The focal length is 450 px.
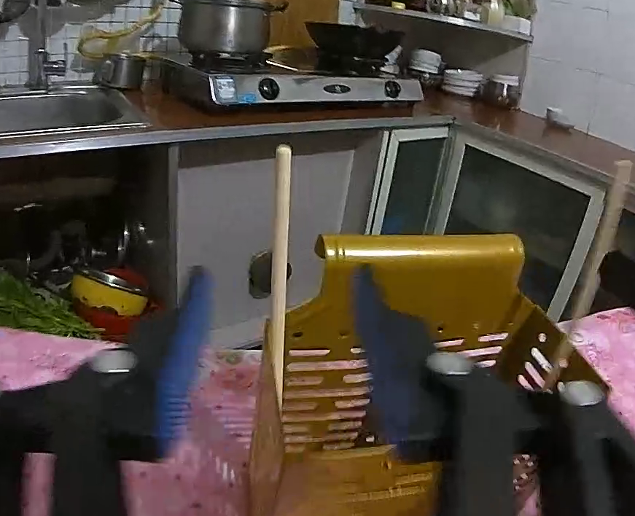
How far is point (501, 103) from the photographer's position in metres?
1.629

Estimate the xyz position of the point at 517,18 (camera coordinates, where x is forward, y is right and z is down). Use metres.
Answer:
(1.467, 0.819, -0.894)

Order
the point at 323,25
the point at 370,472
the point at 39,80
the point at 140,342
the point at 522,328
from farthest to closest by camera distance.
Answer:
the point at 323,25 > the point at 39,80 > the point at 522,328 > the point at 370,472 > the point at 140,342

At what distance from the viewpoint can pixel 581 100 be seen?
1468 mm

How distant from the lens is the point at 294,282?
1.358m

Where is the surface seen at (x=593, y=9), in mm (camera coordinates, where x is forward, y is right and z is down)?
(1295, 1097, -875)

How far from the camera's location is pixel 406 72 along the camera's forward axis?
5.795 ft

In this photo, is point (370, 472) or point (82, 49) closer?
point (370, 472)

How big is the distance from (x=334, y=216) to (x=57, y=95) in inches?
32.98

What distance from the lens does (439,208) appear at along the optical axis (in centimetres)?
146.0

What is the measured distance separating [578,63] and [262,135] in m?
1.332

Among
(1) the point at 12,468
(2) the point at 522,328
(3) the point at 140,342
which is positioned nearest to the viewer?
(1) the point at 12,468

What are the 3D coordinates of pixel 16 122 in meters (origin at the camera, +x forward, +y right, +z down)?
(0.743, -0.617, -0.251)

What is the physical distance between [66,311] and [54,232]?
0.238 metres

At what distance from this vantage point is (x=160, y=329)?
93 millimetres

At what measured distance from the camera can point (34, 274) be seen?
1.037m

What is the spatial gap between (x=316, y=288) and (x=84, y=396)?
1.375m

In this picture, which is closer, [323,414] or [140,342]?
[140,342]

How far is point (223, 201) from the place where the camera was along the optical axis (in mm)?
1031

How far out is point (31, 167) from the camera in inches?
28.94

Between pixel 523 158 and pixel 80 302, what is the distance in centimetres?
123.4

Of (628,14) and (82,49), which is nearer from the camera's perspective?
(82,49)

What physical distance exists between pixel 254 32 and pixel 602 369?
3.380 feet
